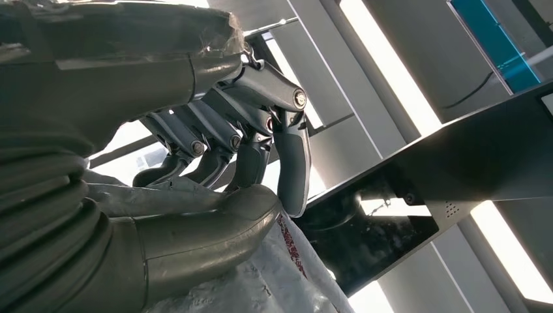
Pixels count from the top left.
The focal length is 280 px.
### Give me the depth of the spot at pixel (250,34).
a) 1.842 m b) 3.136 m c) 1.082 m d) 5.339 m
a

